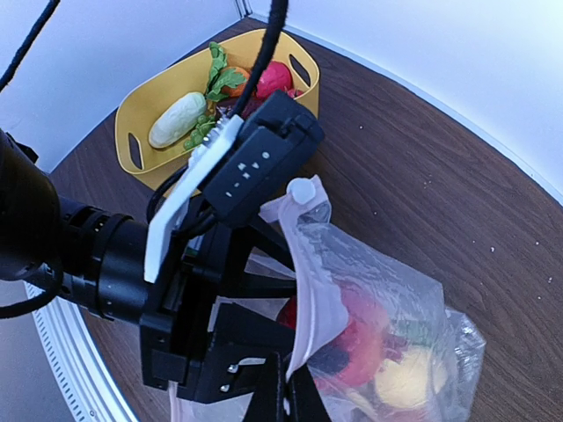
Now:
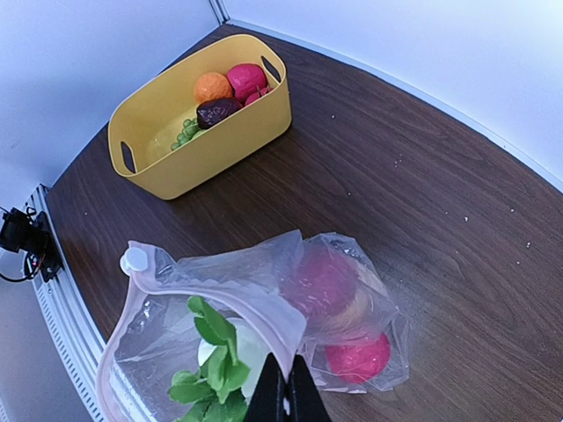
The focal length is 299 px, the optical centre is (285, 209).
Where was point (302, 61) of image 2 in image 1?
[329, 64]
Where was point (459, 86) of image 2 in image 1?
[494, 109]
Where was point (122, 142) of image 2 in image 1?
[130, 134]
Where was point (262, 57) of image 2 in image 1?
[290, 56]
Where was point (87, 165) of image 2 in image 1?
[90, 154]
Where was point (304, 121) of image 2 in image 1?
[330, 129]
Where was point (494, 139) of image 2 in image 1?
[523, 167]
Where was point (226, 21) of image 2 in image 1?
[248, 15]
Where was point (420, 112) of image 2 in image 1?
[451, 131]
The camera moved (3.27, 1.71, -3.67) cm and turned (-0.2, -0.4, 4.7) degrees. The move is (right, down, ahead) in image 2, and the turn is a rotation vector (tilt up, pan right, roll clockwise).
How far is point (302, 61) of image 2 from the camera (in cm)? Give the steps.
In image 1: (329, 64)
Lens distortion: too large to triangulate
Estimated depth ~ 58.6 cm
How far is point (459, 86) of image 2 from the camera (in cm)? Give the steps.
In image 1: (494, 109)
Lens distortion: too large to triangulate
Estimated depth ~ 42.1 cm
